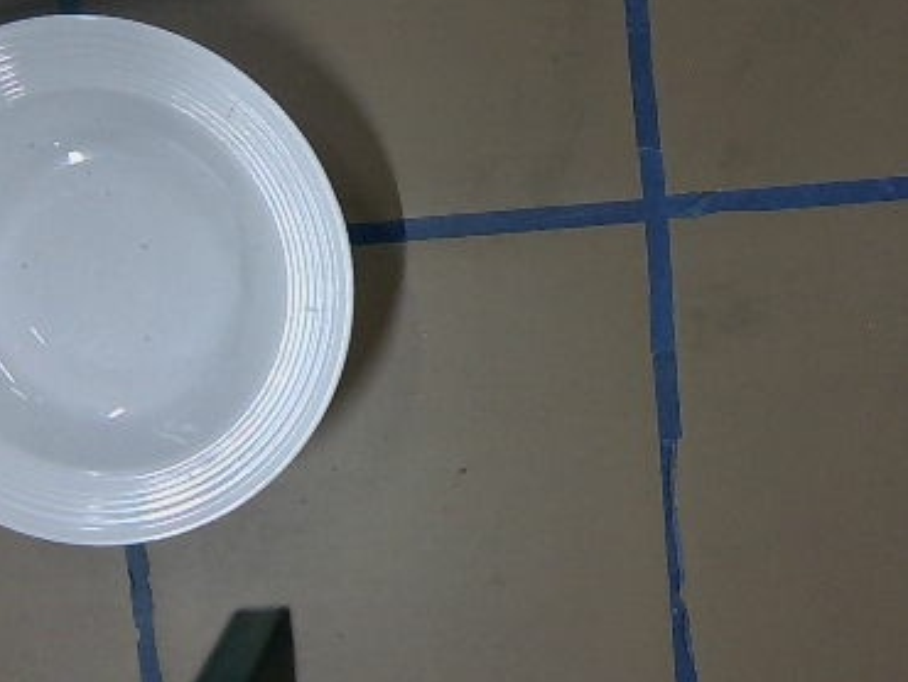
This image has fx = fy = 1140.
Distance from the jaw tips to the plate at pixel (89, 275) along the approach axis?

about 34.1 cm

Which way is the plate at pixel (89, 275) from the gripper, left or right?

left

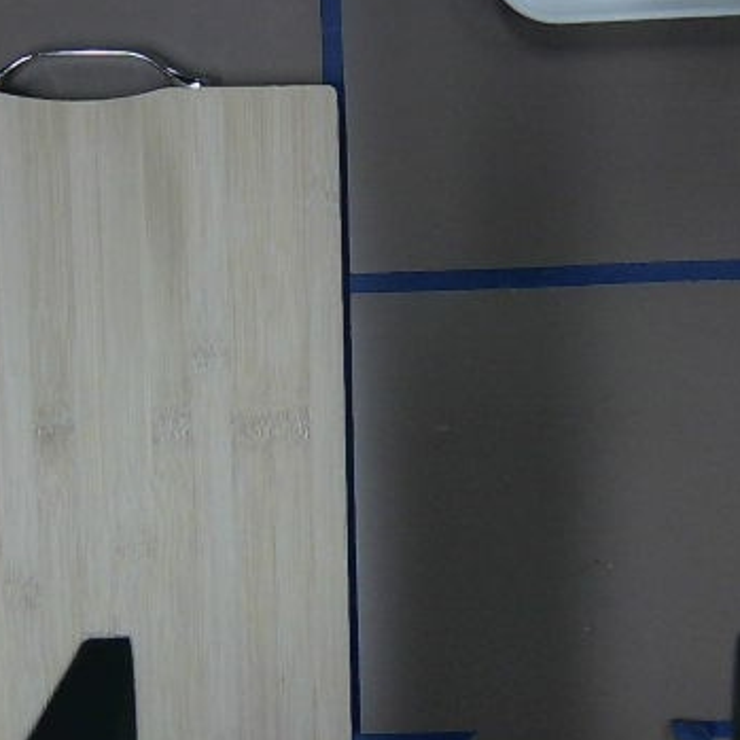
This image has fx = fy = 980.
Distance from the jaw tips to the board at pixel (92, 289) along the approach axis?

about 30.8 cm

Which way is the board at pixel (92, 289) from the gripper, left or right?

left

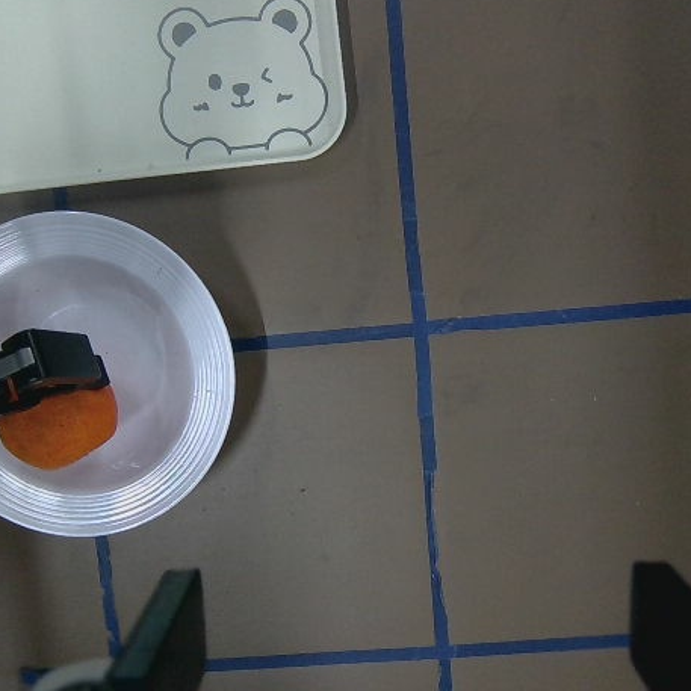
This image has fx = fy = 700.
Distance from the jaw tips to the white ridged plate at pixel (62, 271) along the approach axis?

about 32.7 cm

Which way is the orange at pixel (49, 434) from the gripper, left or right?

left

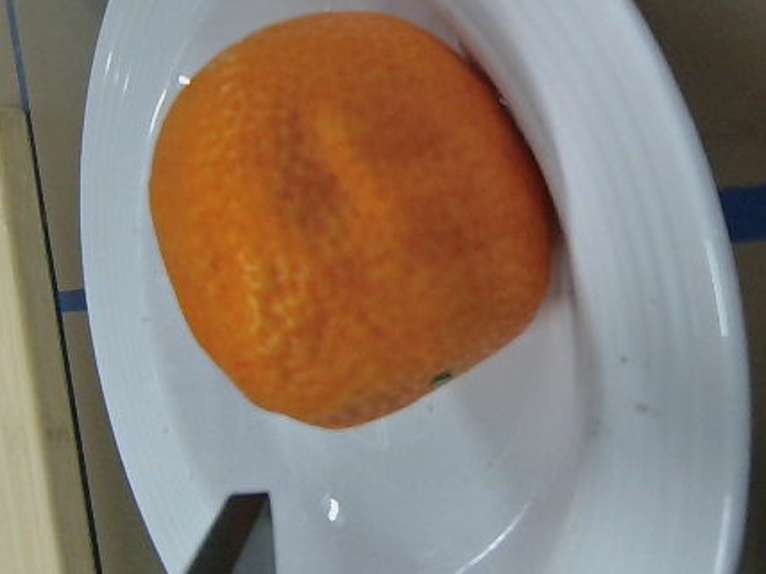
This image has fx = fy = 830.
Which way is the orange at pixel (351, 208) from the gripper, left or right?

left

